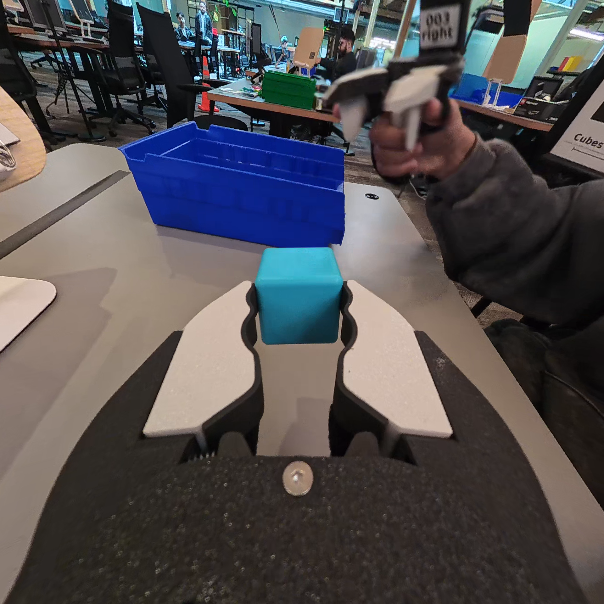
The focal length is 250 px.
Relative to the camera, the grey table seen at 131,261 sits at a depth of 318 mm.
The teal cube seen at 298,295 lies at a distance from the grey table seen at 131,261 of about 294 mm.
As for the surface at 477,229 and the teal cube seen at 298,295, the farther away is the surface at 477,229.
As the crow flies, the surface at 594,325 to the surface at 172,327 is 507 mm.
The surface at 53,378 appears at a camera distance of 204 mm.
